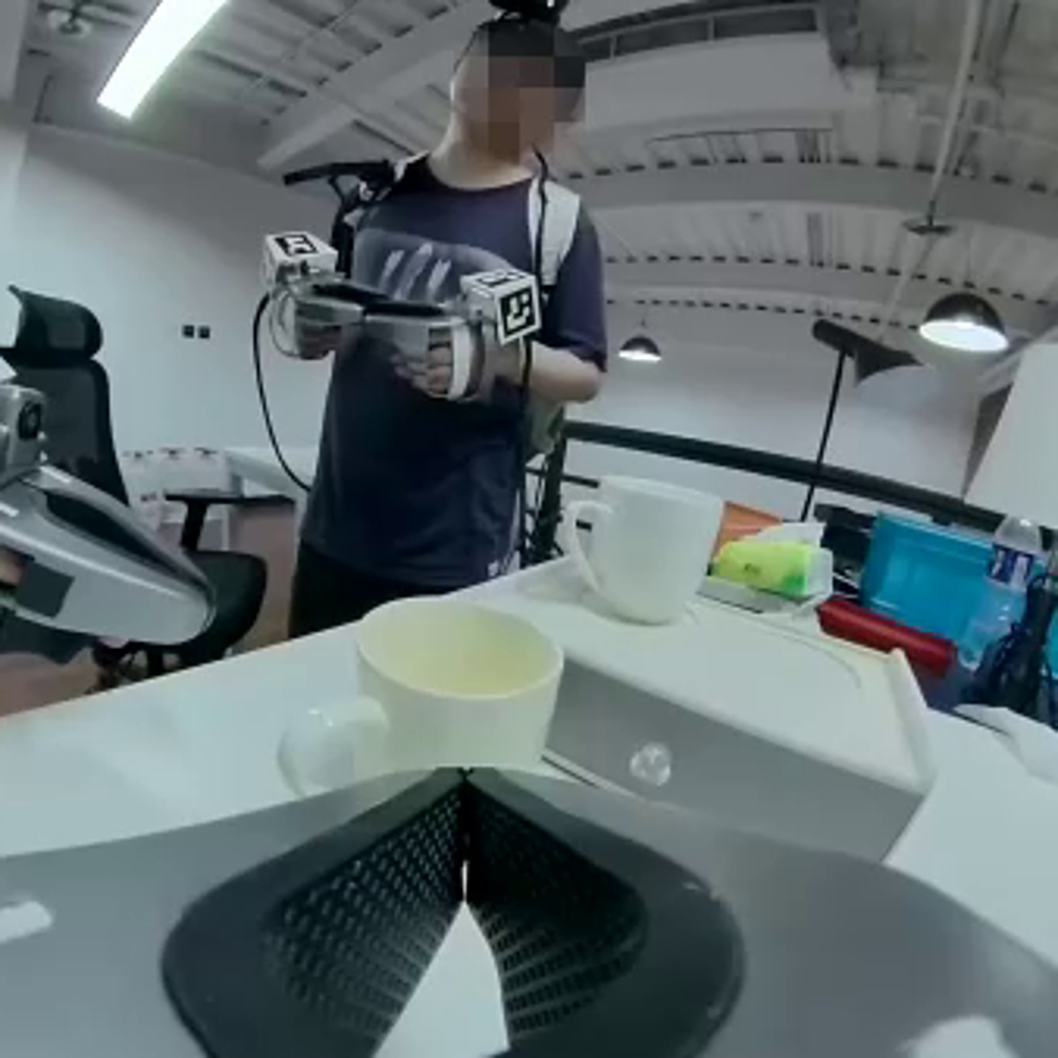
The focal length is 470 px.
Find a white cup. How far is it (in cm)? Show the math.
Pixel: (649, 552)
Opposite edges: (617, 609), (653, 482)
Apparent size = sqrt((653 - 617)^2 + (609 - 482)^2) = 132 px
Physical size: about 7.9 cm
Distance from the camera = focal length * physical size / apparent size = 470 * 7.9 / 132 = 28.1 cm
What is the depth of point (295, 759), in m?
0.140
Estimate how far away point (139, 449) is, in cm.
288.3
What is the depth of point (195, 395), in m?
3.113
